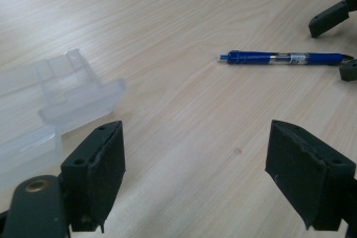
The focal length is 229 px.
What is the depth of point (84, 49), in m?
0.24
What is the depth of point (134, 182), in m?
0.17
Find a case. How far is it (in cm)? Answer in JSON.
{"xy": [31, 117], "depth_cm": 19.1}
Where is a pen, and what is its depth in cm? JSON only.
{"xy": [283, 58], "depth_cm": 23.7}
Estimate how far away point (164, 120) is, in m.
0.20
